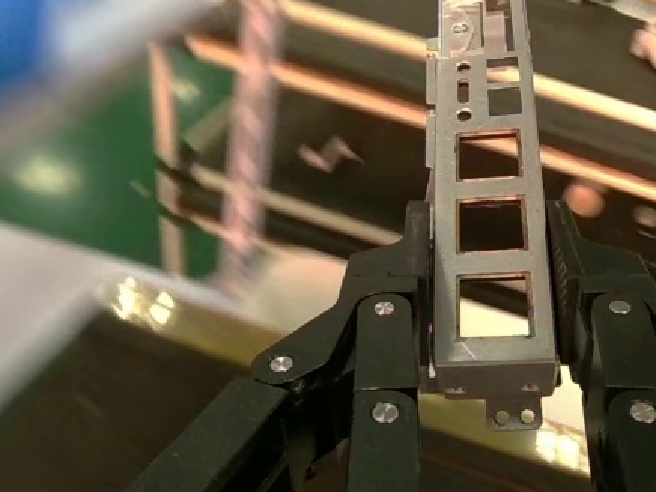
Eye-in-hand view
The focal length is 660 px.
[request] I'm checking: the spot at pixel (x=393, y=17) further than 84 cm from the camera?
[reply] yes
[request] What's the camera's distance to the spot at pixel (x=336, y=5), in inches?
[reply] roughly 46 in
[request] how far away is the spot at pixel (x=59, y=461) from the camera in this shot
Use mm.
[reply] roughly 478 mm
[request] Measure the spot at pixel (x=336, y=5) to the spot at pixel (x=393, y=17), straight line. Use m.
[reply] roughly 0.11 m
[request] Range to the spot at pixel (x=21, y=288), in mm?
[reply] roughly 744 mm
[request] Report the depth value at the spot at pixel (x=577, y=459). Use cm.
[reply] roughly 51 cm
